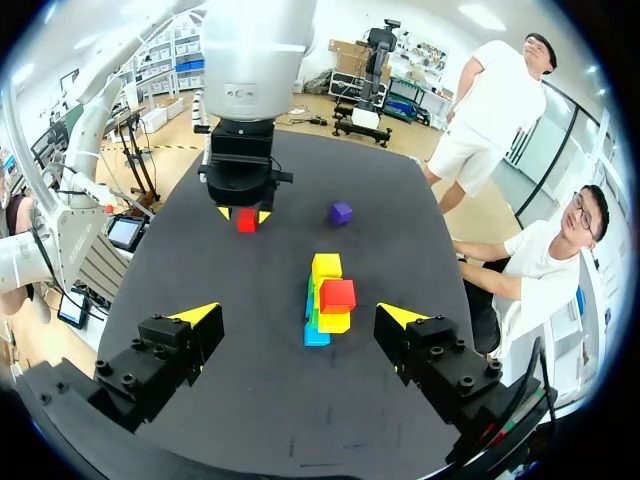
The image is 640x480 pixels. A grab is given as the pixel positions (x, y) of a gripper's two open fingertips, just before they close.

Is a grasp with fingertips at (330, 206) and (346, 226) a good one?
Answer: Yes

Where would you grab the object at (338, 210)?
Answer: [[333, 202], [344, 231]]

